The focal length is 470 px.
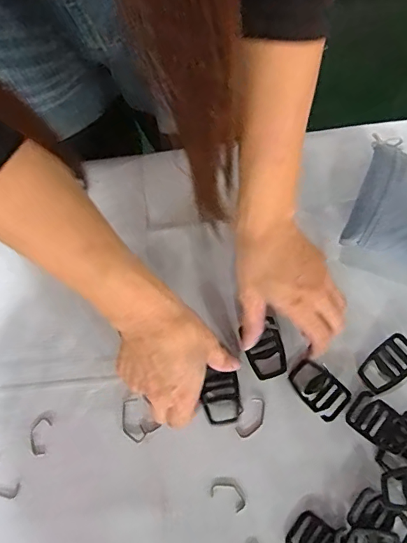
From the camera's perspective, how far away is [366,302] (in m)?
0.43

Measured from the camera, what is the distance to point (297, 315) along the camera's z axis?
0.38 meters

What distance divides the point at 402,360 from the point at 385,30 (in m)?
1.19

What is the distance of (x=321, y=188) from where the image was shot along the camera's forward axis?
477mm

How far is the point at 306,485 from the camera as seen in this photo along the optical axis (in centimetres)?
39.8

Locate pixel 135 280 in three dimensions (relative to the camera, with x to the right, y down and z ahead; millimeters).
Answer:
(-47, 7, 336)

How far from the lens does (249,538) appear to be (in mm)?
394

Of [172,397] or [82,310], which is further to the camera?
[82,310]

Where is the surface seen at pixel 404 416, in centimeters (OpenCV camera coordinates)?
(17.7, 12.8, 39.9)

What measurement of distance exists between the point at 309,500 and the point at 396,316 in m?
0.18

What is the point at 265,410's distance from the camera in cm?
42.2

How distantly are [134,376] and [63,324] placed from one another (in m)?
0.12

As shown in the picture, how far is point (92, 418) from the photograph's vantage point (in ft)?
1.44

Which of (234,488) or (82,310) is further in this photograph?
(82,310)

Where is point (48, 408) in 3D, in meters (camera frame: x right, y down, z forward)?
(-0.142, 0.126, 0.447)

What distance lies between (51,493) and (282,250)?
11.65 inches

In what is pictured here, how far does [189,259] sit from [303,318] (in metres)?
0.14

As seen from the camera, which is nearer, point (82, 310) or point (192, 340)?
point (192, 340)

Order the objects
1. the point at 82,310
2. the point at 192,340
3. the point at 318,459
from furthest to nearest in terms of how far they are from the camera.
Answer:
the point at 82,310 → the point at 318,459 → the point at 192,340

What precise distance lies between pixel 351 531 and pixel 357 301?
0.640 feet

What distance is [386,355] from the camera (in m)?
0.42

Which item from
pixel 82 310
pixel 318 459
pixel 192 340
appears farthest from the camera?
pixel 82 310

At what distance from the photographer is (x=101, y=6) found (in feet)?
1.19
